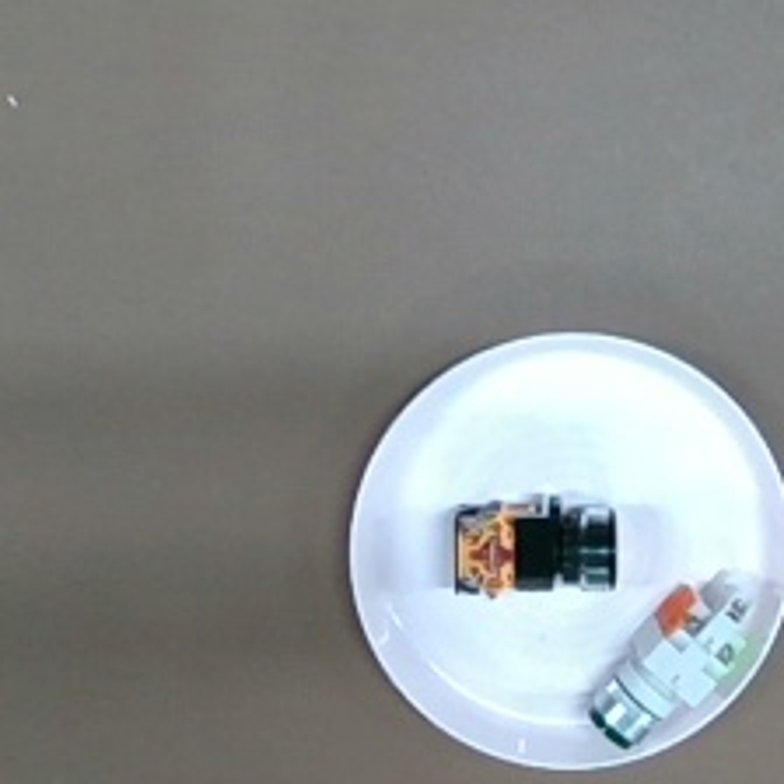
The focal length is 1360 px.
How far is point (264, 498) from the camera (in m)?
0.58
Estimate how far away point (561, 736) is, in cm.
58.0
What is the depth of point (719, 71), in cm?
56.6
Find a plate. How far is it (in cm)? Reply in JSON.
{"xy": [596, 418], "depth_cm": 57.3}
